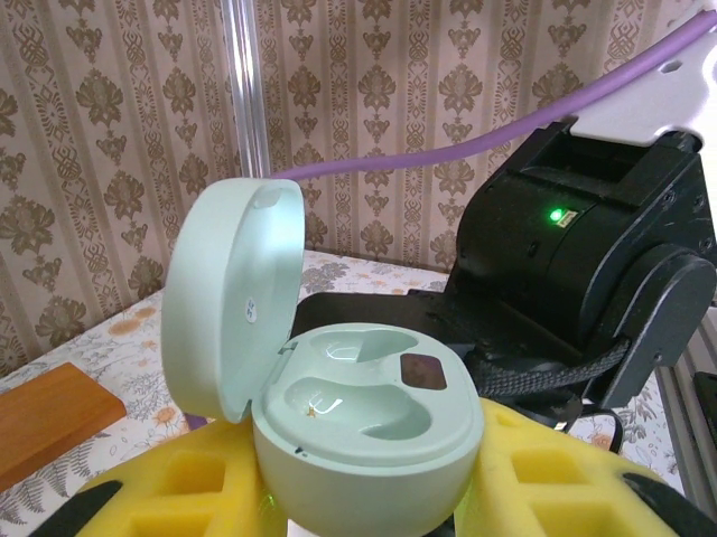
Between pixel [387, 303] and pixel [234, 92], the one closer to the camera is pixel [387, 303].
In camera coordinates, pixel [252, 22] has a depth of 30 inches.
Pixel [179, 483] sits 3 inches from the camera.
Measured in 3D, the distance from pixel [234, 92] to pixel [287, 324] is 32 inches.
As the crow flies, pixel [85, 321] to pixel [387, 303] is 24 inches.
